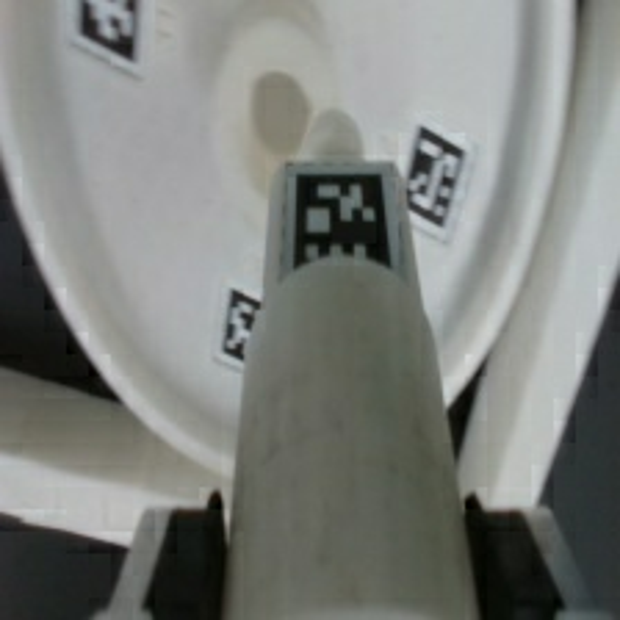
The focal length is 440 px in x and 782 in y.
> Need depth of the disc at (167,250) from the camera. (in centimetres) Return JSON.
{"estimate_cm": 18.3}
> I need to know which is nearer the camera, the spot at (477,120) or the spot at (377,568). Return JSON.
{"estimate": "spot at (377,568)"}
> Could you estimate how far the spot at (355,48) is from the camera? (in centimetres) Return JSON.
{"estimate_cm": 16.3}
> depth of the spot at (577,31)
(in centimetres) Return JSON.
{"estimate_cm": 15.7}
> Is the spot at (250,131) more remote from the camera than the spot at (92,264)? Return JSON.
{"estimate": false}
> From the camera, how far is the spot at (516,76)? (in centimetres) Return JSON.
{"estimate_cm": 16.8}
